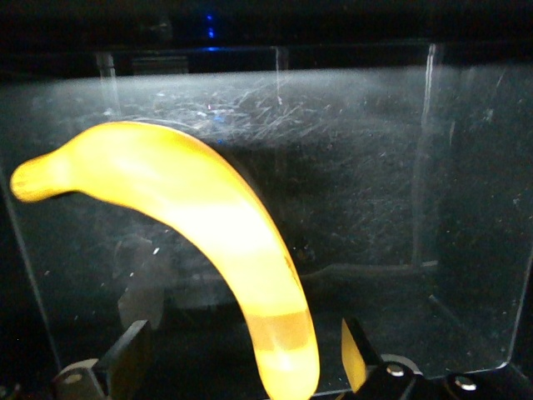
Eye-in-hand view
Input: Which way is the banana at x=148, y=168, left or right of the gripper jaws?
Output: left
